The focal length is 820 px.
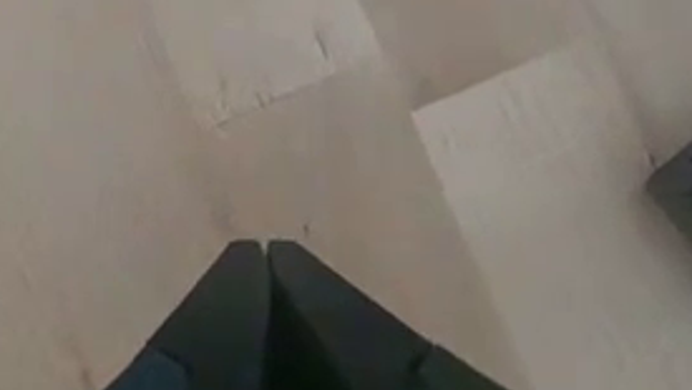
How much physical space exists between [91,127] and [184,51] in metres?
0.03

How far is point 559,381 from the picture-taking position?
199 mm

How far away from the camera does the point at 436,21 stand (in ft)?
0.65

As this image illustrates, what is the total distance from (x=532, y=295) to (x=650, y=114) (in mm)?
48

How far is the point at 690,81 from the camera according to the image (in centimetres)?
20.2

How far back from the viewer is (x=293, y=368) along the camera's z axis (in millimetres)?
84

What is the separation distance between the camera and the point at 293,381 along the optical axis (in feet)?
0.28

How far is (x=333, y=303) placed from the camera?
0.287 feet

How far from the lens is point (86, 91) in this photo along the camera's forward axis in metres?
0.19

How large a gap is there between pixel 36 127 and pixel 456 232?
10.2 centimetres

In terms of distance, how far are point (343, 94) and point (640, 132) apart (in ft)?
0.22

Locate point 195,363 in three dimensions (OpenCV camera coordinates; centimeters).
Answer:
(-1.3, 1.5, 7.0)

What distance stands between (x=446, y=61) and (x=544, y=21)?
0.02 m

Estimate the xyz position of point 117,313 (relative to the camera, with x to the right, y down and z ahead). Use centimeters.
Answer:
(-5.4, 2.8, 18.9)

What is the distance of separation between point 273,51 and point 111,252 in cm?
6.1

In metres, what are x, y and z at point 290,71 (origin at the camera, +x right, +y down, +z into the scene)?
(-0.013, -0.029, 0.193)

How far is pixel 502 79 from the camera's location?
19.8 cm

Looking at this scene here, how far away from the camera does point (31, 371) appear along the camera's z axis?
7.37 inches
